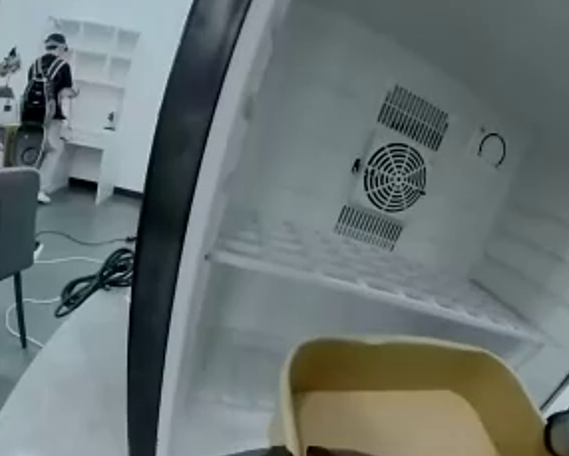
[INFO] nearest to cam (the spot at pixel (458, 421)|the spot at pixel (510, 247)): the spot at pixel (458, 421)
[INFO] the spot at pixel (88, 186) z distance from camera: 338.0 cm
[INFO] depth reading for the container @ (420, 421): 13.9 cm
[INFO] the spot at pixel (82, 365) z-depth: 30.4 cm
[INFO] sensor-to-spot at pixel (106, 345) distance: 35.0 cm
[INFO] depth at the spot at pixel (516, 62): 23.6 cm
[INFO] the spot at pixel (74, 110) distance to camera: 306.9 cm
